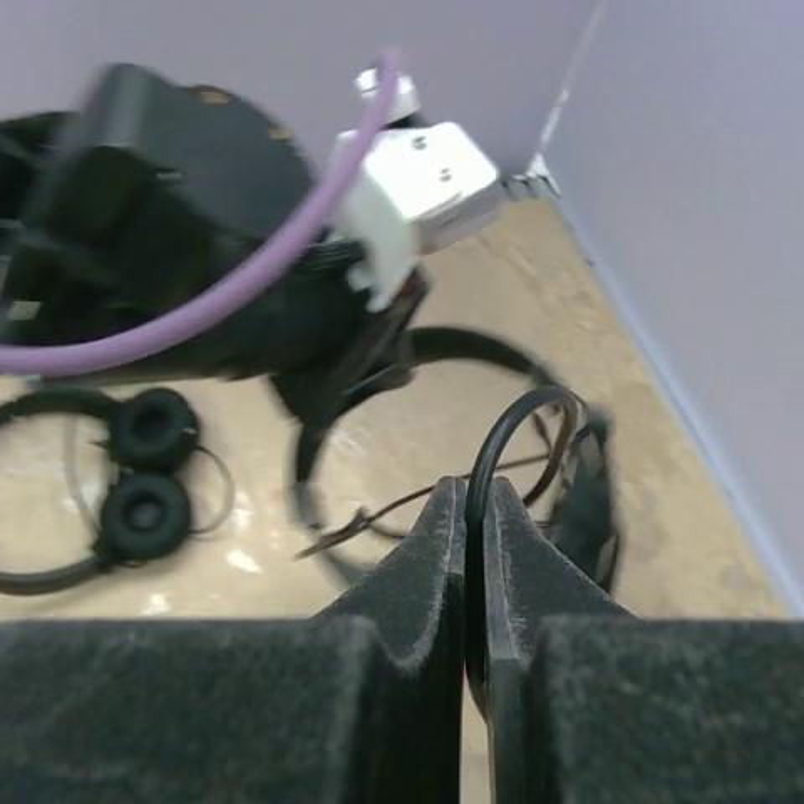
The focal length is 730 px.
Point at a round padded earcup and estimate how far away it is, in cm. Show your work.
Pixel: (156, 427)
Opposite edges: (109, 430), (200, 430)
Apparent span = 200 - 109 = 91 px
True span: about 7.0 cm
Distance = focal length * true span / apparent span = 730 * 7.0 / 91 = 56.2 cm
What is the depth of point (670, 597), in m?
0.670
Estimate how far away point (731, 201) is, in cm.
67.6
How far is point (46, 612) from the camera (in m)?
0.530
